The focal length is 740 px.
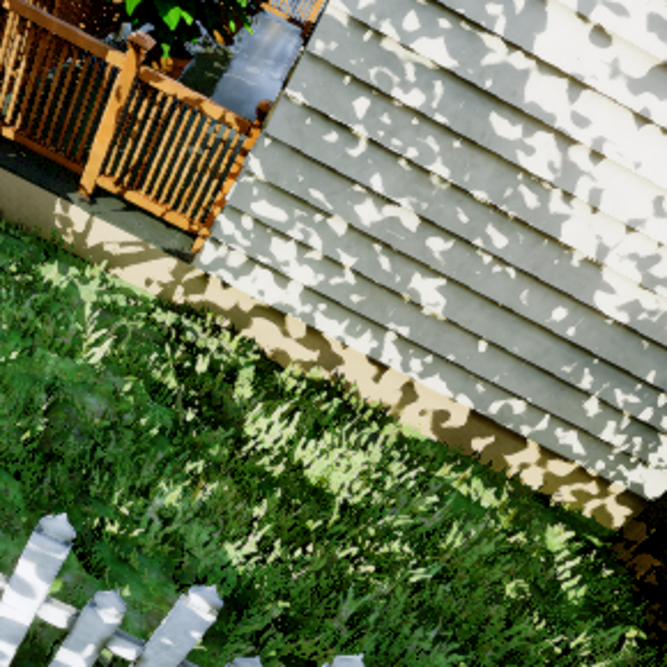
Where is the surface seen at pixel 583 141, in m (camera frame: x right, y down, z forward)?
(1.28, -1.02, 4.32)

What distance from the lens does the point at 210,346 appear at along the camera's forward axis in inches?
187

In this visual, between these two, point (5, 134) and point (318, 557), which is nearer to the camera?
point (318, 557)

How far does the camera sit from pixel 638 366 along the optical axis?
5013 millimetres

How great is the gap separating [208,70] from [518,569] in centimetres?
613

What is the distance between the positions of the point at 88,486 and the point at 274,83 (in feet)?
22.1

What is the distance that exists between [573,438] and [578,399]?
0.32m

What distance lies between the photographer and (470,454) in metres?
5.48

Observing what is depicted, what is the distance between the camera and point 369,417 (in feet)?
17.2

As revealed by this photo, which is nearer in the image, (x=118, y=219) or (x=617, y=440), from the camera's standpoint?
(x=118, y=219)

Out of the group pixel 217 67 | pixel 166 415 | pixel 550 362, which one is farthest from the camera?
pixel 217 67

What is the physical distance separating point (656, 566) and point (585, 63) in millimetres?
3194

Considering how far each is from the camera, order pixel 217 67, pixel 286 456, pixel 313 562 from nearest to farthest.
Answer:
pixel 313 562, pixel 286 456, pixel 217 67

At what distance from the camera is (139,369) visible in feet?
13.8

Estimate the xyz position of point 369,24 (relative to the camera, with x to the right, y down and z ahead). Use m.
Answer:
(0.15, -1.61, 4.04)

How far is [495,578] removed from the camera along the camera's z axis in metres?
4.54

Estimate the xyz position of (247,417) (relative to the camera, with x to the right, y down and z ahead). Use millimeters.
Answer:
(-523, 493, 4229)

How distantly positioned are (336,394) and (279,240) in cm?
118

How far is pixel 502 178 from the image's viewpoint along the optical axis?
4.44 m

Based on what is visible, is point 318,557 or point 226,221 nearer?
point 318,557

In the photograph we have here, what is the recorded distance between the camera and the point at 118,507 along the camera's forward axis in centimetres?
341

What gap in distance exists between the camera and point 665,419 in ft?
17.1

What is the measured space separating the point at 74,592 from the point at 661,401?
3.89 metres
